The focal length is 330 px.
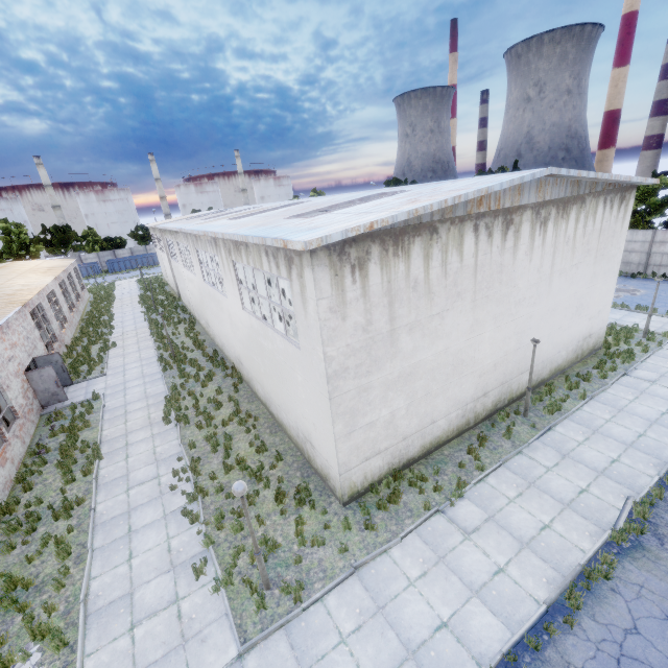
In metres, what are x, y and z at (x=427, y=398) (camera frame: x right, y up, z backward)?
(3.09, -2.12, -11.03)

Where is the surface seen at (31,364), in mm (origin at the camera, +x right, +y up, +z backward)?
(-17274, -1760, -19094)

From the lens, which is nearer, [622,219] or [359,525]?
[359,525]

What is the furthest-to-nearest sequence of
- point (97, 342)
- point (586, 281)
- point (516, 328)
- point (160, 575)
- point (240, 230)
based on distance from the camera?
point (97, 342)
point (586, 281)
point (516, 328)
point (240, 230)
point (160, 575)

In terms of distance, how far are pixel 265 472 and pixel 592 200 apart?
639 inches

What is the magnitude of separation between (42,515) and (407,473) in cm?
1246

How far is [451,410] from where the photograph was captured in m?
12.0

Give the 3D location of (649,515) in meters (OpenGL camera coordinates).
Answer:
(8.53, -4.89, -9.02)

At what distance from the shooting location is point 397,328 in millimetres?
9438

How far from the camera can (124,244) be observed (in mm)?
72438

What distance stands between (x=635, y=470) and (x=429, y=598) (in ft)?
26.0

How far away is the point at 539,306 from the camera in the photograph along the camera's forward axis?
13156mm

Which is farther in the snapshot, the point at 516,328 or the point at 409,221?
the point at 516,328

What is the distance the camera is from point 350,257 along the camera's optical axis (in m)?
7.98

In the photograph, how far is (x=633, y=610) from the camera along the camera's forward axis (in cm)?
721

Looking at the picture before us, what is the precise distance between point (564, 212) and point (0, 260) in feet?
285

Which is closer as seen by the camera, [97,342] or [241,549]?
[241,549]

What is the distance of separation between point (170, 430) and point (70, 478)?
3.72 metres

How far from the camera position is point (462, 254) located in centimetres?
1002

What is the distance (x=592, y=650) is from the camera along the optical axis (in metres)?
6.67

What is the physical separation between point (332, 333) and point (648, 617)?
9.08m

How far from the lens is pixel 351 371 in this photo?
8977 mm

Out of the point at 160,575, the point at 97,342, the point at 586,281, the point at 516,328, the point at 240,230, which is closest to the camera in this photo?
the point at 160,575
